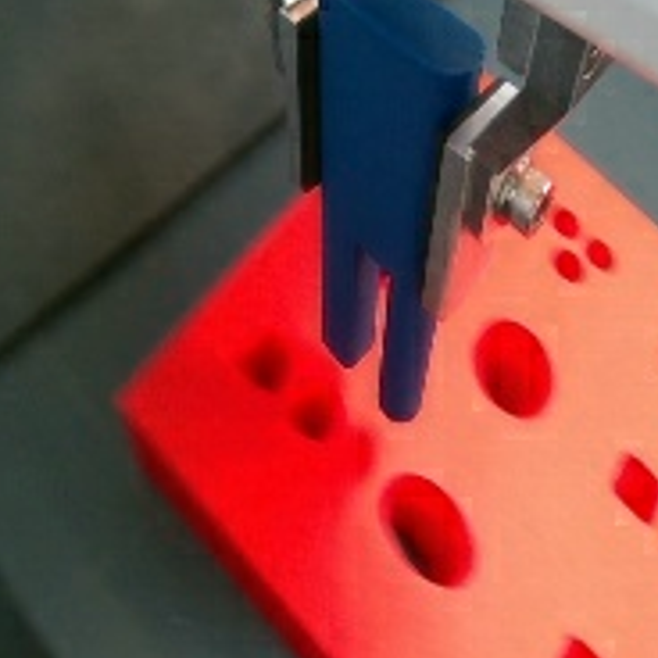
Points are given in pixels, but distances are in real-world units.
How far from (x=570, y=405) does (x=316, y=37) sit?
0.554ft

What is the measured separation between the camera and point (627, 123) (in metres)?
0.391

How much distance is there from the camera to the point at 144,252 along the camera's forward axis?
288mm

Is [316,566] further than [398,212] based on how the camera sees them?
Yes

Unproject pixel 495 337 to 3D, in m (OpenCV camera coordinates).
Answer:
(0.076, 0.003, 0.252)

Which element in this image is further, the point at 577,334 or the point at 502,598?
the point at 577,334

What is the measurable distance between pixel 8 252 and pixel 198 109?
4.15 inches

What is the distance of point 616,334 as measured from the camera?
0.254 metres

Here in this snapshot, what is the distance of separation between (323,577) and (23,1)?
215mm

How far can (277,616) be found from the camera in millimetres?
210

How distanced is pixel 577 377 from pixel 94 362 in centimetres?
21.8

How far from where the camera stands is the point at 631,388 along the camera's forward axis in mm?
244

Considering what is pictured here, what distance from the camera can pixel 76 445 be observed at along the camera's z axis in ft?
0.808

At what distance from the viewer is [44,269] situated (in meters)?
0.258

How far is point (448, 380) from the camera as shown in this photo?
0.230 meters

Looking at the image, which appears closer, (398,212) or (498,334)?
(398,212)

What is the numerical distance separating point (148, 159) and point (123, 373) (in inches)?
3.22

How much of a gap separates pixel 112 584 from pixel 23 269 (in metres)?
0.112

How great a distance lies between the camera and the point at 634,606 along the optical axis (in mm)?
207

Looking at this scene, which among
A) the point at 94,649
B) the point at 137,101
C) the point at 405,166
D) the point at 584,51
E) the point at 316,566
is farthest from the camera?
the point at 137,101

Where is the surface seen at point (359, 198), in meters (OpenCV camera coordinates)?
(0.007, -0.024, 0.136)

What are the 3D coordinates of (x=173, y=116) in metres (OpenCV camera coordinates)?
(-0.079, -0.081, 0.287)

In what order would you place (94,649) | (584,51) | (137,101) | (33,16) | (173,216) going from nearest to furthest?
(584,51) → (94,649) → (33,16) → (137,101) → (173,216)
